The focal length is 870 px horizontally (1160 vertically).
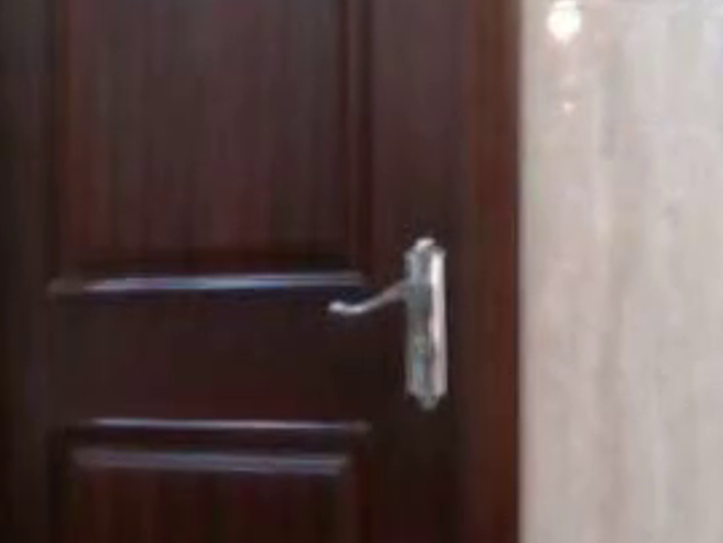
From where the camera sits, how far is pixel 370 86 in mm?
1072

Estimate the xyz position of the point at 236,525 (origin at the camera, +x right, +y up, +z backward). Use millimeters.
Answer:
(-160, -242, -1096)

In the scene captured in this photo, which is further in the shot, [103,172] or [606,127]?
[103,172]

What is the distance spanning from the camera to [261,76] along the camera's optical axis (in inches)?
43.63

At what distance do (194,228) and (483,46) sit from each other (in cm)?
41.5

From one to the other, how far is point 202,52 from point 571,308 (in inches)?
20.78

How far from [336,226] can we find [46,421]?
17.51 inches

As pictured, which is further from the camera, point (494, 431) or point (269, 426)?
point (269, 426)

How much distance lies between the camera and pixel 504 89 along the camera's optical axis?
91.6cm

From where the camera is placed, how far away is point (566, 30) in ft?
3.024

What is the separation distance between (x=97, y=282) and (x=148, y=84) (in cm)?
20.4

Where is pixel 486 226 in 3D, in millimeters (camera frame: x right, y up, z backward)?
(127, 34, -916)

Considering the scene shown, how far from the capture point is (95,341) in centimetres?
115.2

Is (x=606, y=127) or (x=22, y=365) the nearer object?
(x=606, y=127)

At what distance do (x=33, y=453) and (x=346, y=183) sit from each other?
0.509m

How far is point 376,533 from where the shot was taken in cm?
105.0

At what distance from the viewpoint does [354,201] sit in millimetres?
1073

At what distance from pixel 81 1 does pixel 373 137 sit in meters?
0.419

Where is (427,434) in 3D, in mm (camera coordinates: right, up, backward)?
(77, -146, -1037)

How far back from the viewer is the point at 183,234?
3.699ft

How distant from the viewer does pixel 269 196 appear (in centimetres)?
110.2
